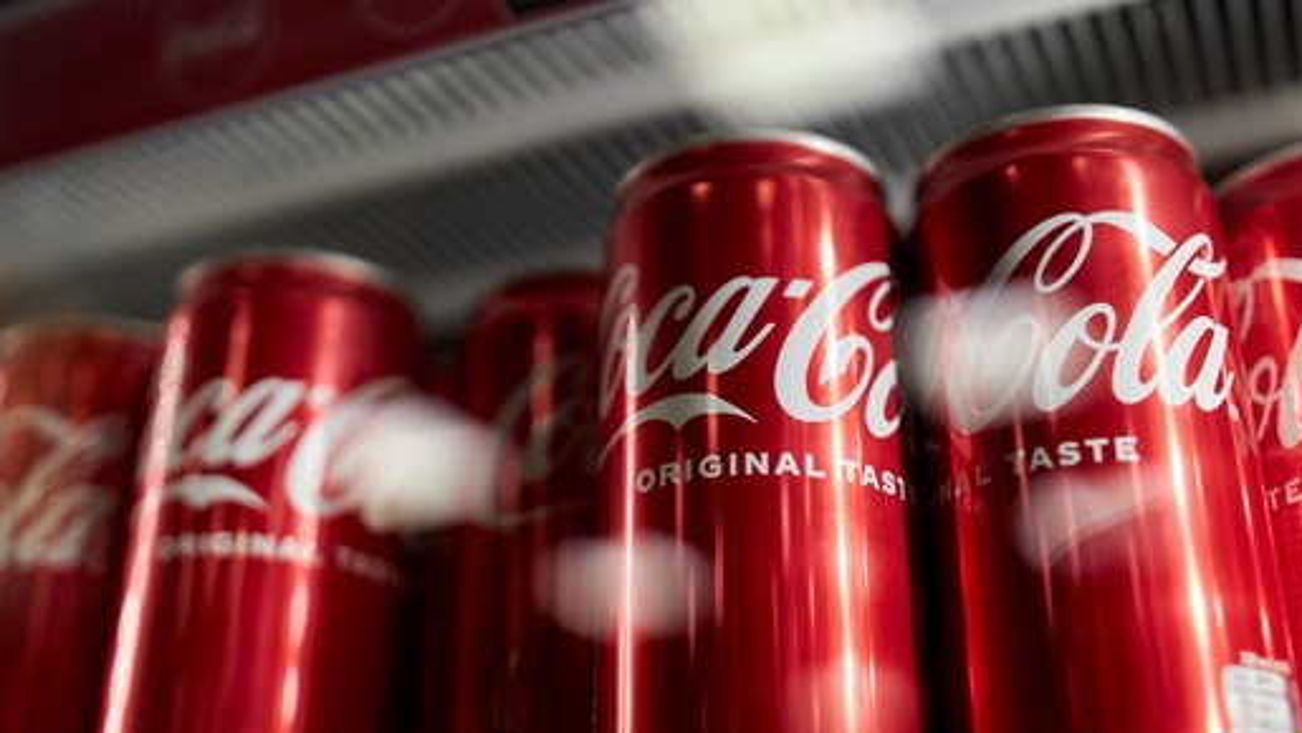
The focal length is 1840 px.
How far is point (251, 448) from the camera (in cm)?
39.0
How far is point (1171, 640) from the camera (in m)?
0.307
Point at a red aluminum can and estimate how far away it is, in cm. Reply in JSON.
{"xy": [1106, 577], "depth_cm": 31.2}
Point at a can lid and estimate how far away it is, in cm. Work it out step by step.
Pixel: (1055, 117)
Edges: (929, 155), (1171, 122)
Size in the image = √((1171 − 929)² + (155 − 122)²) = 244 px
Real size ≈ 4.6 cm
Depth = focal length × real size / size in the image = 1840 × 4.6 / 244 = 34.7 cm
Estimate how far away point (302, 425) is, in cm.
39.6
